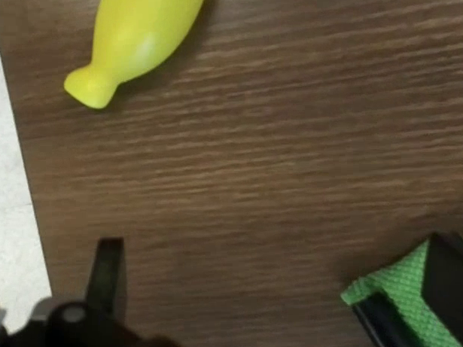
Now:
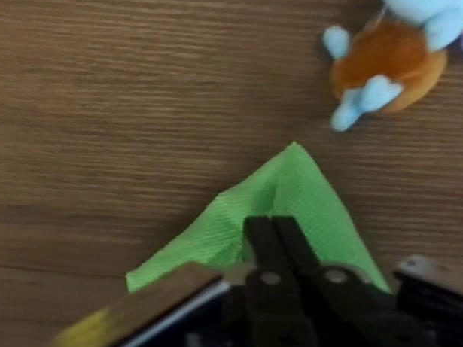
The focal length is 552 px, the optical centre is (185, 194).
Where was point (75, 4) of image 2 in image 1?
[210, 145]
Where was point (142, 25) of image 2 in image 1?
[312, 154]
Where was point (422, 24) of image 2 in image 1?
out of view
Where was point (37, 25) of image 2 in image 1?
[160, 183]
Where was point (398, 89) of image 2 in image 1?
out of view
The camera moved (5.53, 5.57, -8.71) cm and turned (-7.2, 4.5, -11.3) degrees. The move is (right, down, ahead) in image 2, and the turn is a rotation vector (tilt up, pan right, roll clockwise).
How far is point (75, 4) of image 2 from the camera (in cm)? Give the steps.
Same point in image 1: (210, 145)
Lens distortion: small
Without the rotation = (210, 145) rotated by (7.2, -4.5, 11.3) degrees = (183, 76)
Parallax in x = 183 − 75 = 108 px
Pixels from centre = 183 − 185 = -2 px
Depth = (focal length × move right − pixels from centre × move ahead) ÷ parallax = (552 × 5.53 − (-2) × (-8.71)) ÷ 108 = (3052.56 − 17.42) ÷ 108 = 3035.14 ÷ 108 = 28.1 cm
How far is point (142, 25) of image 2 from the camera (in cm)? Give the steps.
Same point in image 1: (312, 154)
Lens distortion: small
Without the rotation = (312, 154) rotated by (7.2, -4.5, 11.3) degrees = (281, 106)
Parallax in x = 281 − 142 = 139 px
Pixels from centre = 281 − 185 = 96 px
Depth = (focal length × move right − pixels from centre × move ahead) ÷ parallax = (552 × 5.53 − 96 × (-8.71)) ÷ 139 = (3052.56 − (-836.16)) ÷ 139 = 3888.72 ÷ 139 = 28.0 cm
